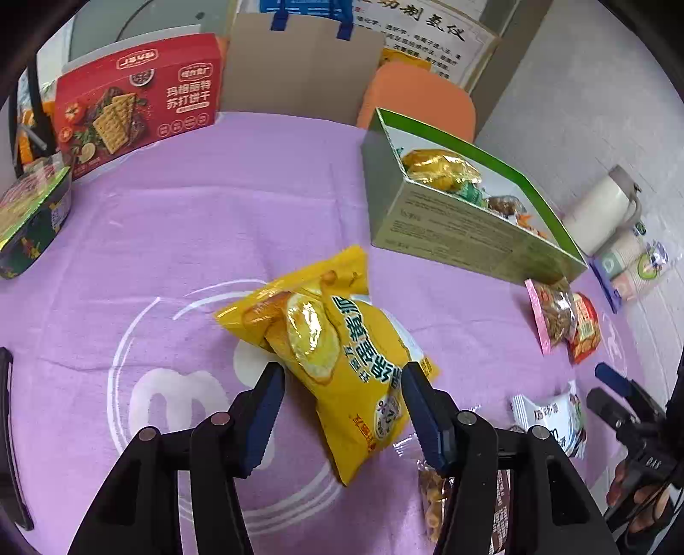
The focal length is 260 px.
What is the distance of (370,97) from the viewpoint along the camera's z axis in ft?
1.707

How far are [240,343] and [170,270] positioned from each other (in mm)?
76

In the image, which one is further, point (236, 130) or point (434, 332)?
point (236, 130)

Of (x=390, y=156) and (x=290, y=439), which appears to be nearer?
(x=290, y=439)

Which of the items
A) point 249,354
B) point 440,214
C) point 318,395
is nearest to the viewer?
point 318,395

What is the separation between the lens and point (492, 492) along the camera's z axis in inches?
1.71

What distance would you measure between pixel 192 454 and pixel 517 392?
8.94 inches

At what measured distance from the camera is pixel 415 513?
0.112m

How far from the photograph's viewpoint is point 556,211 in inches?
21.07

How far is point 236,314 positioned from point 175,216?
0.449ft

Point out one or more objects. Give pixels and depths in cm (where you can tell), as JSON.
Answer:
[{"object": "red cracker box", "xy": [136, 99]}, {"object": "yellow snack bag", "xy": [329, 354], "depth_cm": 11.1}, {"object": "dark green box", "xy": [30, 217]}]

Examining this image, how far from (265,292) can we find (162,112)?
1.040ft

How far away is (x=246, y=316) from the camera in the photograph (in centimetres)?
11.0

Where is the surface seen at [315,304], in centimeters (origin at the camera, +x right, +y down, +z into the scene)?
(-1.3, 0.2, 11.7)

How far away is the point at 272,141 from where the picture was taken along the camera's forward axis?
0.917 feet

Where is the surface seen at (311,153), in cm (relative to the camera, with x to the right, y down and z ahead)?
(-3.9, -17.7, 28.1)

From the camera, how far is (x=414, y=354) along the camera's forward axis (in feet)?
0.429

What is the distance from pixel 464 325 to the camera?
19.8 centimetres
